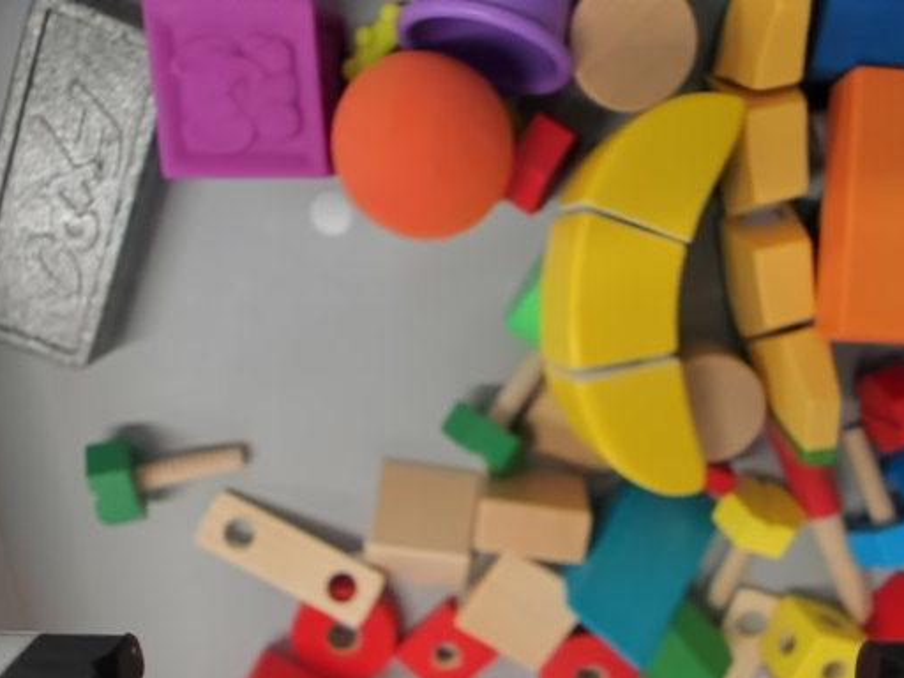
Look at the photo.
In the image, the magenta cube at pixel x=246, y=69 is, relative to the orange ball, on the left.
direction to move the magenta cube at pixel x=246, y=69 to reach the grey embossed block at pixel x=73, y=180, left or right: left
Vertical direction of the grey embossed block at pixel x=73, y=180 from the magenta cube at pixel x=246, y=69 in the frame: down
